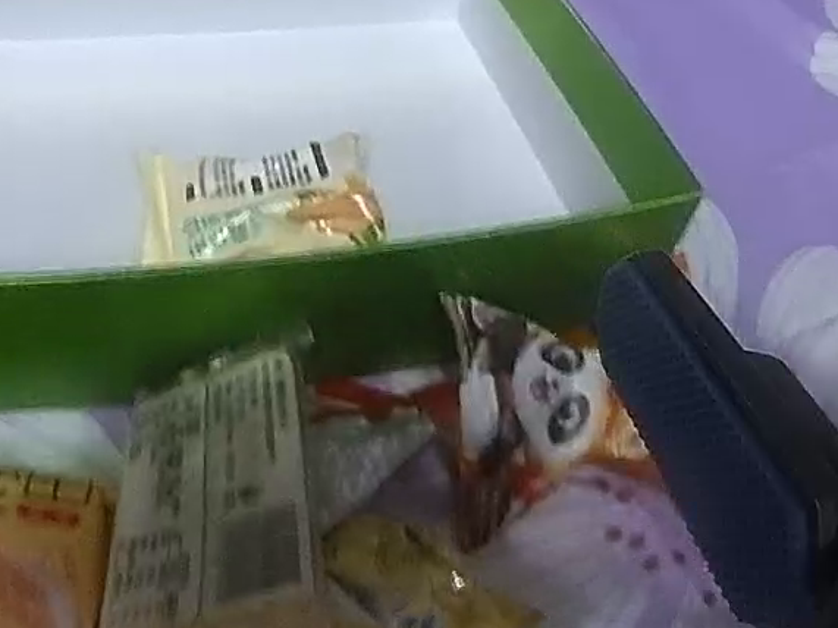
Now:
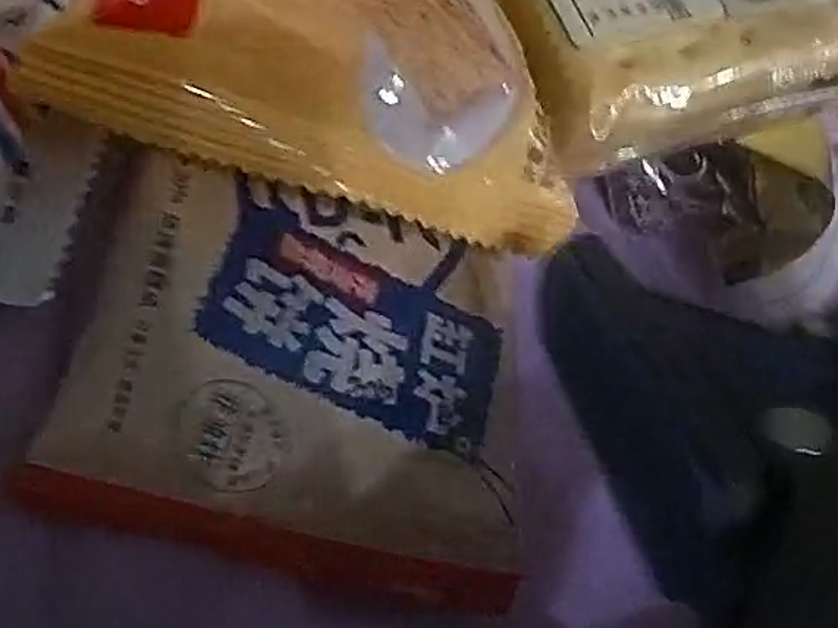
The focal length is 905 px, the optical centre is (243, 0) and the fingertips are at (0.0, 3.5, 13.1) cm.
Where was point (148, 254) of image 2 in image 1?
out of view
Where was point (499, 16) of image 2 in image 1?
[78, 608]
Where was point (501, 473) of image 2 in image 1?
out of view
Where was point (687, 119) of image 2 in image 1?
out of view
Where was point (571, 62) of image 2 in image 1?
out of view
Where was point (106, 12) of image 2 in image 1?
out of view
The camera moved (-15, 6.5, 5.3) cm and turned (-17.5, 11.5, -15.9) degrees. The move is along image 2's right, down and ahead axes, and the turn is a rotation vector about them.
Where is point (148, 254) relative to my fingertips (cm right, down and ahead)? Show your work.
In image 1: out of view, so can't triangulate
Estimated depth ≈ 11.8 cm
Right of the camera = (x - centre x) · depth / focal length = (148 - 243) · 11.8 / 905 = -1.2 cm
Down from the camera = (y - centre y) · depth / focal length = (254 - 0) · 11.8 / 905 = 3.3 cm
Offset = (right, down, depth) - fingertips = (-1.2, 3.3, 11.8) - (0.0, 3.5, 13.1) = (-1.2, -0.2, -1.3) cm
Between the fingers? yes
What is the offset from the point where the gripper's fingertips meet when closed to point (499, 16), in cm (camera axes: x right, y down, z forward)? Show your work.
In image 1: (78, 608)
Lens distortion: too large to triangulate
Estimated depth ≈ 14.1 cm
Right of the camera = (x - centre x) · depth / focal length = (499 - 243) · 14.1 / 905 = 4.0 cm
Down from the camera = (y - centre y) · depth / focal length = (16 - 0) · 14.1 / 905 = 0.2 cm
Offset = (right, down, depth) - fingertips = (4.0, 0.2, 14.1) - (0.0, 3.5, 13.1) = (4.0, -3.3, 1.0) cm
Between the fingers? no
